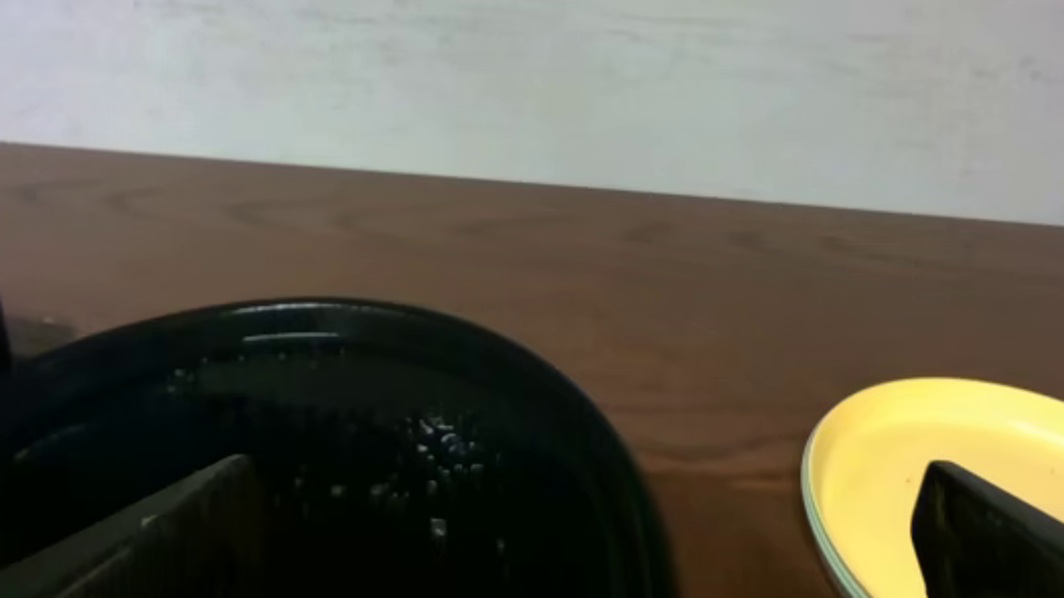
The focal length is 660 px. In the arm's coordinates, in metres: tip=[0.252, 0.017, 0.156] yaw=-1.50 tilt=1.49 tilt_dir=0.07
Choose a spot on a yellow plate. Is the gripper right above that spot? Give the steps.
Yellow plate: pixel (1048, 451)
Where the gripper would land: below the picture
Gap right in the picture ~ 0.237 m
Gap up in the picture ~ 0.184 m
Picture right, in the arm's axes = (cos(yaw), sin(yaw)) = (cos(-1.50), sin(-1.50)) = (0.071, -0.997)
Picture up, in the arm's axes = (-sin(yaw), cos(yaw)) = (0.997, 0.071)
Move = gap right * picture right + gap up * picture up = 0.237 * (0.071, -0.997) + 0.184 * (0.997, 0.071) = (0.200, -0.223) m
Goal = tip + move = (0.252, 0.017) + (0.200, -0.223) = (0.452, -0.206) m
Distance to move = sqrt(0.200**2 + (-0.223)**2) = 0.300 m
Lined up (within 0.02 m)? 0.300 >= 0.02, so no
